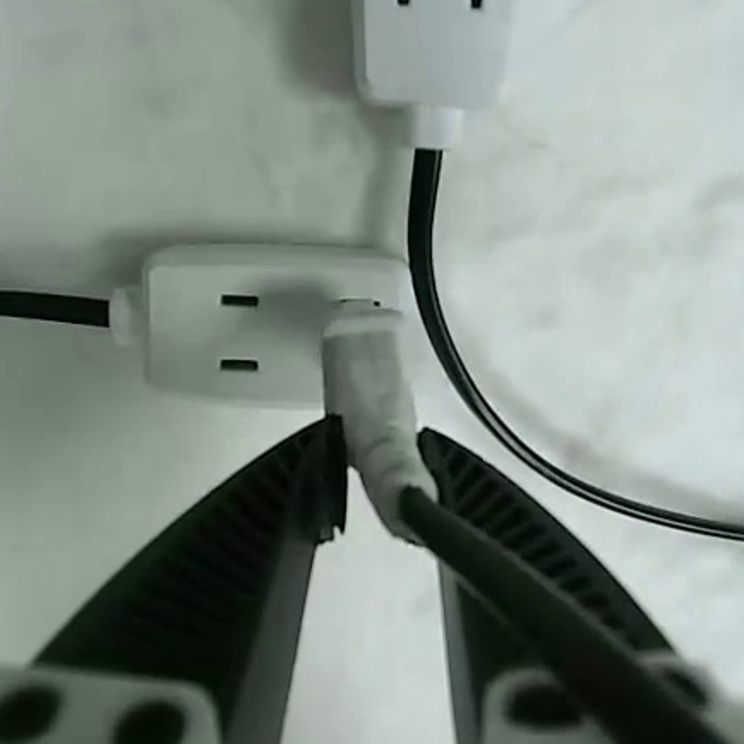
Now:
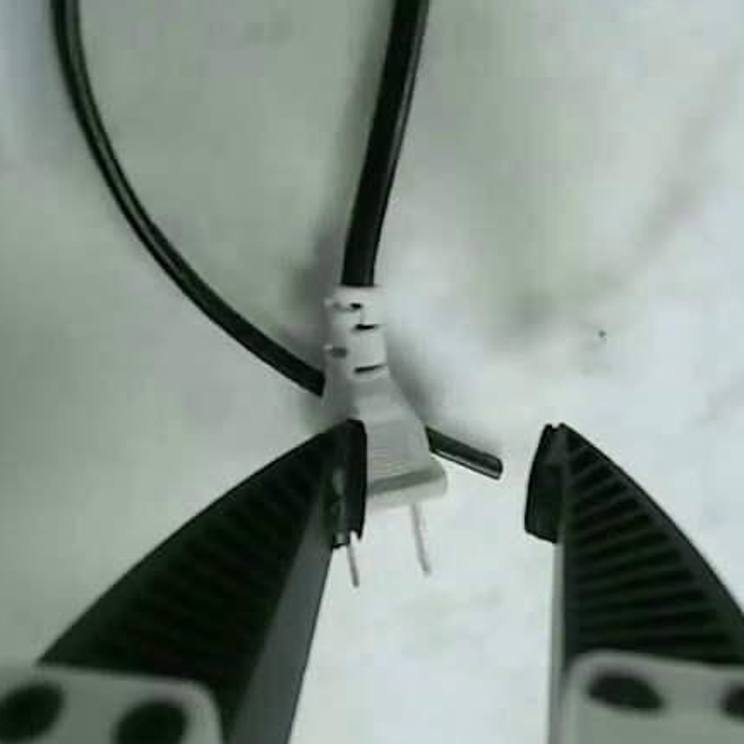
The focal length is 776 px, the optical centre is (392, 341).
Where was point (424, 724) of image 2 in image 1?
out of view
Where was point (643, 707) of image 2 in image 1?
on the gripper
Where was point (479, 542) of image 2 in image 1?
hidden
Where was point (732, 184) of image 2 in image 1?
out of view
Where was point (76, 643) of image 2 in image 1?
on the gripper
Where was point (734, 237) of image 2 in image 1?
out of view
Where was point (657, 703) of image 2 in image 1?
on the gripper
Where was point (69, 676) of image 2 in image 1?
on the gripper
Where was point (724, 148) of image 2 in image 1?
out of view
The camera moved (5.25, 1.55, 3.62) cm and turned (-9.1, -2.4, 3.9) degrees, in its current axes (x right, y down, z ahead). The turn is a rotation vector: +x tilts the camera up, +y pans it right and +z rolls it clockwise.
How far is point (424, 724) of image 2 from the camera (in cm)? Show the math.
Same point in image 1: out of view, so can't triangulate
Depth by eye ≈ 17.5 cm
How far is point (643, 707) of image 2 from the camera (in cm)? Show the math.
Same point in image 1: it moves with the camera, so can't triangulate
Depth by eye ≈ 7.1 cm
